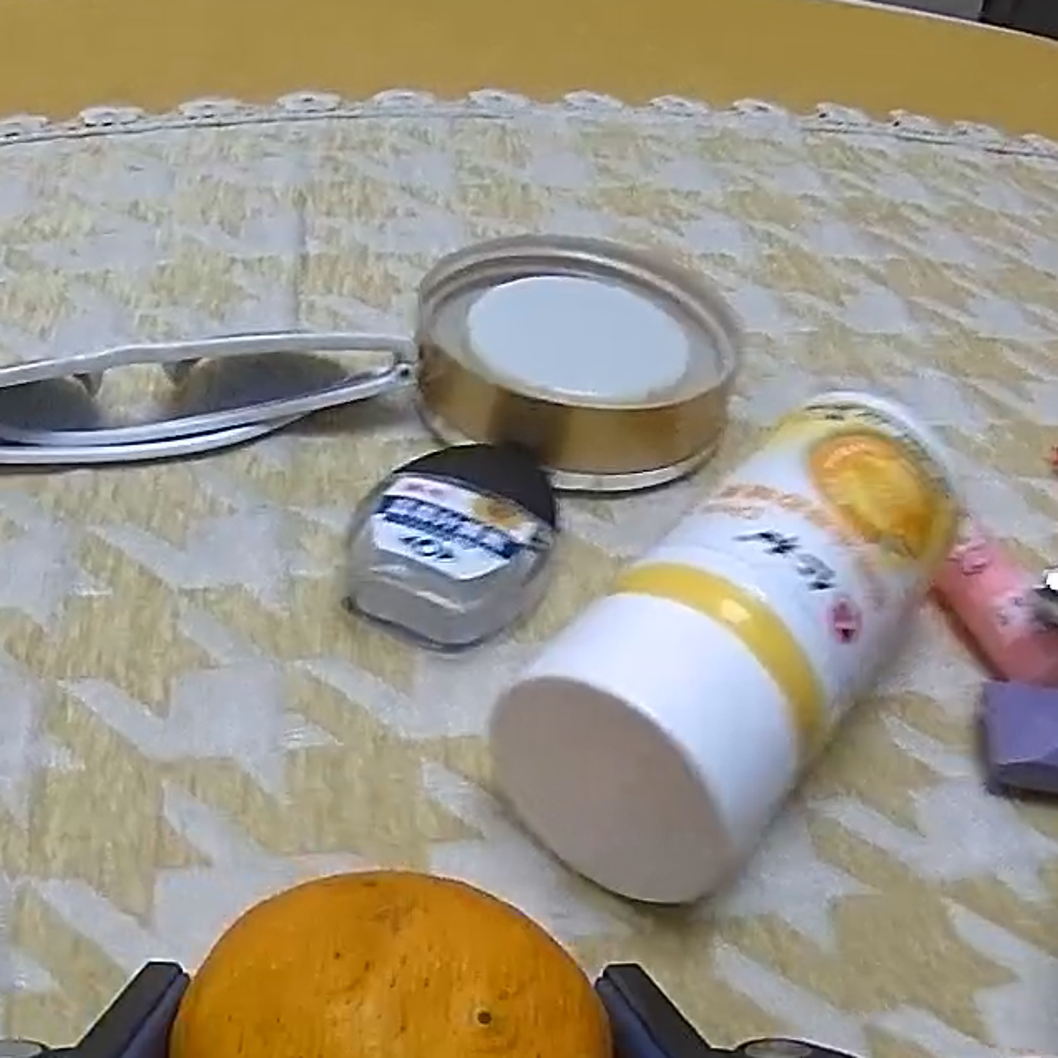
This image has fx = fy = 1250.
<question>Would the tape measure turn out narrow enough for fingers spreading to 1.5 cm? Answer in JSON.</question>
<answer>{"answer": false}</answer>
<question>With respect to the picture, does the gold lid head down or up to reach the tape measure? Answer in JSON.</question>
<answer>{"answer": "down"}</answer>
